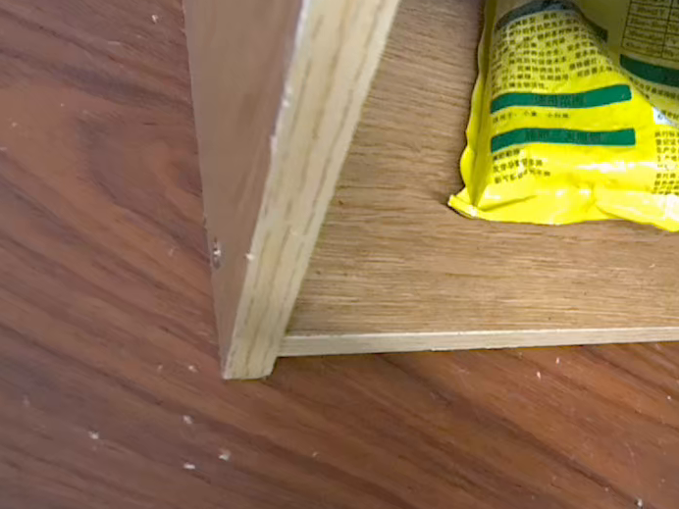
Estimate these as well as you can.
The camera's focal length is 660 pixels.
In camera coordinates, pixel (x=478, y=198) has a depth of 21.1 cm.
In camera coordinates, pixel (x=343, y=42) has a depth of 9.9 cm.
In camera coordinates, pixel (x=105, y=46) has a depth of 23.5 cm.
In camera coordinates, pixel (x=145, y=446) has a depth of 18.3 cm.
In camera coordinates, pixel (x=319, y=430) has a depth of 19.2 cm.
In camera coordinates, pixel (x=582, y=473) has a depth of 20.1 cm.
